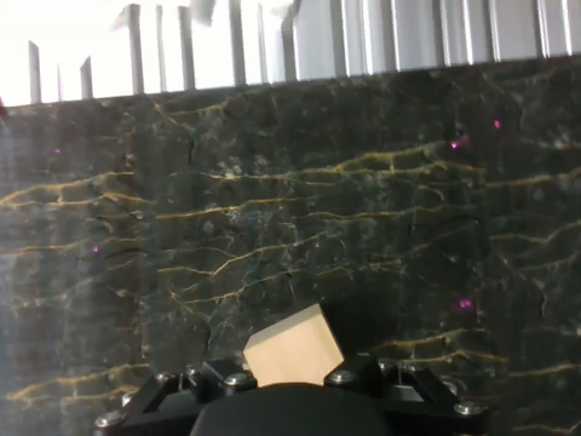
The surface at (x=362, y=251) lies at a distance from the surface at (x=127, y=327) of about 7 inches.
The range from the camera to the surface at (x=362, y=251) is 16 inches.
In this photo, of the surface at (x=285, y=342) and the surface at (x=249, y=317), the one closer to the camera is the surface at (x=285, y=342).
